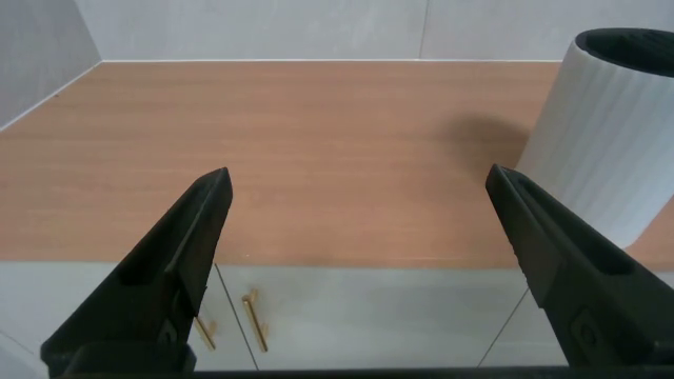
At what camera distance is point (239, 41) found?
75.3cm

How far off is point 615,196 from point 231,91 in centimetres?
60.8

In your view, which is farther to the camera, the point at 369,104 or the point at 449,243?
the point at 369,104

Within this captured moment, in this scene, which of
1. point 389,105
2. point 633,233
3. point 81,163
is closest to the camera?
point 633,233

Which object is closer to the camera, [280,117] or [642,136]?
[642,136]

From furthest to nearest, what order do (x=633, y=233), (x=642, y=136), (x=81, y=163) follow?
(x=81, y=163) > (x=633, y=233) > (x=642, y=136)

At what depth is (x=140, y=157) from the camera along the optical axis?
0.490 m

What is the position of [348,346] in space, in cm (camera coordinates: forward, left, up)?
(53.0, -1.8, -24.3)

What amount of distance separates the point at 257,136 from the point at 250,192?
5.21 inches

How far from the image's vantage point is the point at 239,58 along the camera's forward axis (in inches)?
30.61

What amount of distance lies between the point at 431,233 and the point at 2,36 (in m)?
0.753

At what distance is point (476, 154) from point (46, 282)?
566 millimetres

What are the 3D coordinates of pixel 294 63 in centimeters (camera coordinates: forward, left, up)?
(76.6, 9.4, 28.7)

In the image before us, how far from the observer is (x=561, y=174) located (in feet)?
1.086

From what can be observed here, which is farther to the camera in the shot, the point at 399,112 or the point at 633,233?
the point at 399,112

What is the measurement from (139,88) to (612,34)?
0.737 m

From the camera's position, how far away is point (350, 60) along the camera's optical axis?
0.781 meters

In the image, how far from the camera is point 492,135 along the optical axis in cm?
52.9

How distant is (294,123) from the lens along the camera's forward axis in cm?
55.9

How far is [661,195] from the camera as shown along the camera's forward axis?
0.306 m

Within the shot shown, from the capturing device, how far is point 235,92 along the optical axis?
65.1 centimetres

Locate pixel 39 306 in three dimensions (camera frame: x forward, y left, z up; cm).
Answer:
(42.8, 37.9, -14.8)

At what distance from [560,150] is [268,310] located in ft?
1.226
